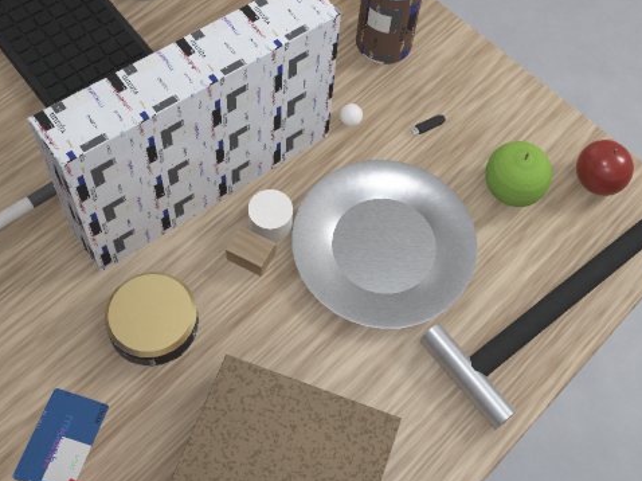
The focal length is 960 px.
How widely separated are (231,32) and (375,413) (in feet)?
1.179

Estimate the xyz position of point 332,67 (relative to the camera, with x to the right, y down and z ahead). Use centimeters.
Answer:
(1.1, -16.9, 92.8)

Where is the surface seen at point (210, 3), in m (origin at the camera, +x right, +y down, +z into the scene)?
(-0.130, -0.278, 1.117)

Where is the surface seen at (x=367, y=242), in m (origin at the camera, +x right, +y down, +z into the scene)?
(0.048, 0.002, 0.988)

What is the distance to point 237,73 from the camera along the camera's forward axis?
82.8cm

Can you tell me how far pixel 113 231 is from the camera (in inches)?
36.01

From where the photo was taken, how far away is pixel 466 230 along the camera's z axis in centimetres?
98.9

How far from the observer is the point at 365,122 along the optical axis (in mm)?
1056

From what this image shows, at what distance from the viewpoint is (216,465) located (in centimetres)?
83.4

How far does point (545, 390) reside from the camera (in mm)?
933

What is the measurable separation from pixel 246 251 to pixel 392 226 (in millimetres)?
156

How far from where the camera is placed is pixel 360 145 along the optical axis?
3.422 feet

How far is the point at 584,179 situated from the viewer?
1002 millimetres

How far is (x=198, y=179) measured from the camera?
93.7 centimetres
